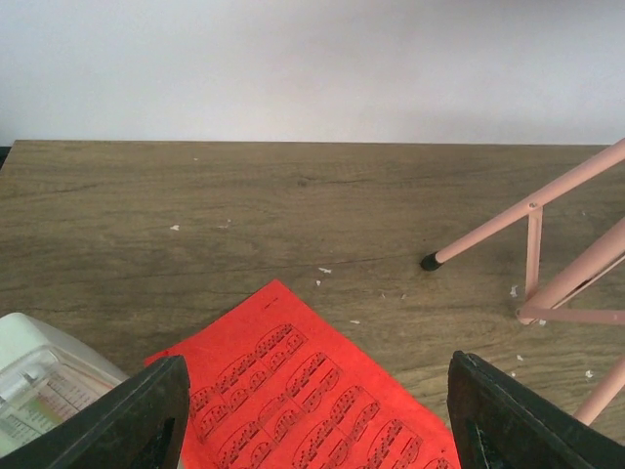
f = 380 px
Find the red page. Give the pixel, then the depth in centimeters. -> (294, 372), 36cm
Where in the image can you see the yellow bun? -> Not found.
